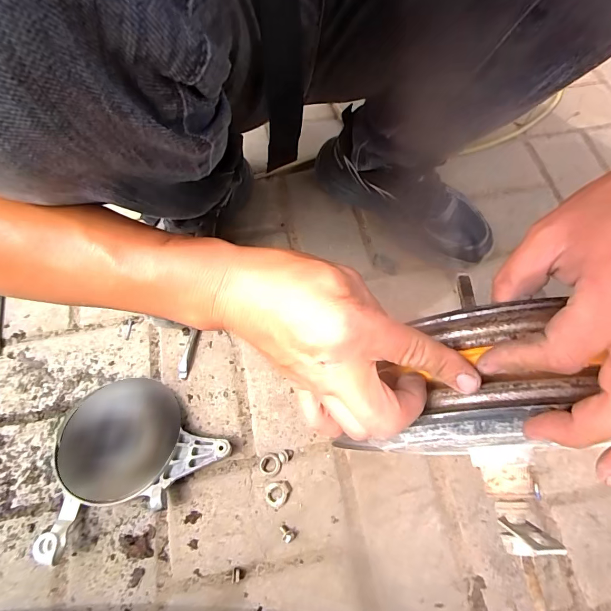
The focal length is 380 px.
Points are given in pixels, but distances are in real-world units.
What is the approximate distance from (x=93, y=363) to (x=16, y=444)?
115mm

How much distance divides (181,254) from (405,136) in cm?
28.0

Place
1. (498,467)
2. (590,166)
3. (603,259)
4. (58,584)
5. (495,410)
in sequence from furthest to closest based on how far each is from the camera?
1. (590,166)
2. (58,584)
3. (498,467)
4. (495,410)
5. (603,259)

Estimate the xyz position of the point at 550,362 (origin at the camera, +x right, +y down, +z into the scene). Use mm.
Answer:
(112, 26, 172)

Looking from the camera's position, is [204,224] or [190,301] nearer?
[190,301]

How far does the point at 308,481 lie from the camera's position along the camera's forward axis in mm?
409

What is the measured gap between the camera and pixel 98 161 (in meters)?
0.159

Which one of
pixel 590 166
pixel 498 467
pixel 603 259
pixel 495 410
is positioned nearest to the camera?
pixel 603 259

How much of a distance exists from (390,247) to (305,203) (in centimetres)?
14.1

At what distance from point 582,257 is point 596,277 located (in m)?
0.014

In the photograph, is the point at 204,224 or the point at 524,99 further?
the point at 204,224

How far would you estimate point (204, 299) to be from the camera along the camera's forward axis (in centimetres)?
21.5

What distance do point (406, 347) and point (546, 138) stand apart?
2.036 feet

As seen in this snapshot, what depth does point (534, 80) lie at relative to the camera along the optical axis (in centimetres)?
27.3

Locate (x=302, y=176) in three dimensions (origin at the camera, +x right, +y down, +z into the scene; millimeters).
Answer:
(-4, -194, 564)

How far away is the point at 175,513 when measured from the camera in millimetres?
399

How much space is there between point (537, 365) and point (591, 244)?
0.198ft

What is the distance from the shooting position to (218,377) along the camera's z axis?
1.502 feet

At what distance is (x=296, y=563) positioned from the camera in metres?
0.381

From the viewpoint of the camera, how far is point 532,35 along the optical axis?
0.238 m

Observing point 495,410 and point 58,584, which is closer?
point 495,410

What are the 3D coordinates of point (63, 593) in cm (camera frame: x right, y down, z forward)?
(-23.8, 28.3, 36.8)

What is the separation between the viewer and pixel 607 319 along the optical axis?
15.9 centimetres
